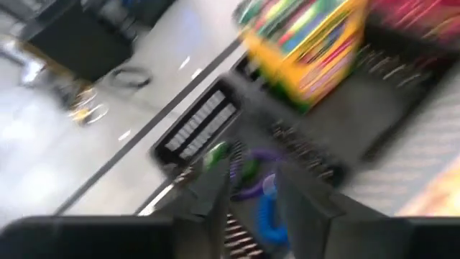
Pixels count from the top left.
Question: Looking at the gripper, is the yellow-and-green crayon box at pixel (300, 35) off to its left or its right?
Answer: right

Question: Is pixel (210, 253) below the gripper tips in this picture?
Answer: yes

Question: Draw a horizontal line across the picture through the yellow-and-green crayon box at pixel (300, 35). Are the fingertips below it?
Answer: yes

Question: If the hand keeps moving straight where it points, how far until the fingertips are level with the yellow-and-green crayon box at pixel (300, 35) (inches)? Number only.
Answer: 3.2

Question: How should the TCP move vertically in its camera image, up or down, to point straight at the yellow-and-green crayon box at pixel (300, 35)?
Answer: up

